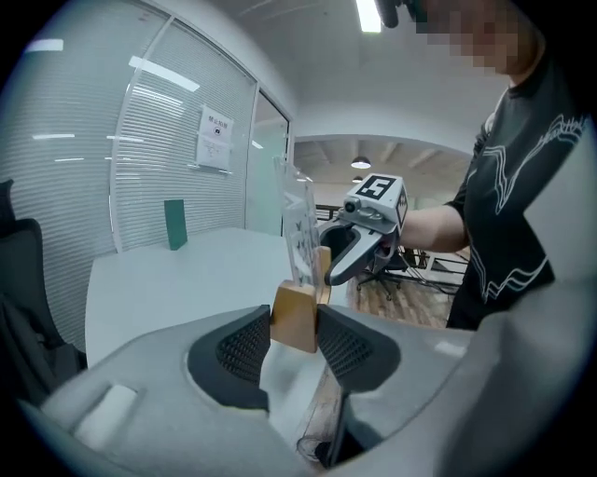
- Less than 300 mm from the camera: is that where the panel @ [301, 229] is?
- Yes.
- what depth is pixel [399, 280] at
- 1738 mm.
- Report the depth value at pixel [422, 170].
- 3878 mm.
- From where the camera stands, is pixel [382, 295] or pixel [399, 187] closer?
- Pixel [399, 187].
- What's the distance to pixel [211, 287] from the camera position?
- 370 mm.
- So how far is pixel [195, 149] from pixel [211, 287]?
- 1013 mm.
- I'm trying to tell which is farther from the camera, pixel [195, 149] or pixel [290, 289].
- Pixel [195, 149].
